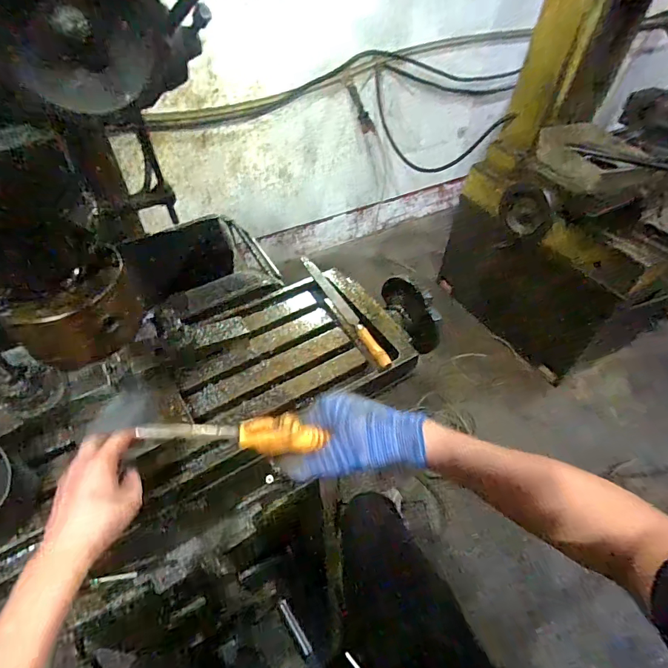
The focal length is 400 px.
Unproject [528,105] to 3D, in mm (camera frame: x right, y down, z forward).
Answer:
(652, -766, 1358)

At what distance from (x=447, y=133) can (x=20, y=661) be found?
7.695ft

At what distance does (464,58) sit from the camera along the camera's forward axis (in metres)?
1.787

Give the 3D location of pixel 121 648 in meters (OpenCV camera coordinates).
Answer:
(-0.313, 0.464, 0.596)

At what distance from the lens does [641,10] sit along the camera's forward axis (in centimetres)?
112.4

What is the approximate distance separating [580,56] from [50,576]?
170.0 centimetres

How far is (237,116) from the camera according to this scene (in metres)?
1.522

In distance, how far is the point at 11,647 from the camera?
277 millimetres

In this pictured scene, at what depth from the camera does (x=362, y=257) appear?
7.574 feet

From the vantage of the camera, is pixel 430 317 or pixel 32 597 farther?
pixel 430 317

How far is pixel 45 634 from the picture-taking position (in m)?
0.295

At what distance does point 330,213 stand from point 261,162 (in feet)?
1.583

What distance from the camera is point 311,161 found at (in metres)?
1.823

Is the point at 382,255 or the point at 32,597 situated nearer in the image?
the point at 32,597

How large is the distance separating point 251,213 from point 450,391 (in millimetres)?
1148

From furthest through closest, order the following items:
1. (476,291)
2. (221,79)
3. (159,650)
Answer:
(476,291) → (221,79) → (159,650)

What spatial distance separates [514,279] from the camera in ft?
5.407

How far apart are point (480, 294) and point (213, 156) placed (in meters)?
1.265

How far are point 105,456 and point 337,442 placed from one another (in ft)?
0.756

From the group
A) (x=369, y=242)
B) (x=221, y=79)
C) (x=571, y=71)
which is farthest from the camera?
(x=369, y=242)

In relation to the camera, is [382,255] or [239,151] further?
[382,255]

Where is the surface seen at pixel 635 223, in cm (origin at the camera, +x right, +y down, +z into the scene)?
(87.7, -32.2, 117.7)

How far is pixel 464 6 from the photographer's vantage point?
160.7 cm
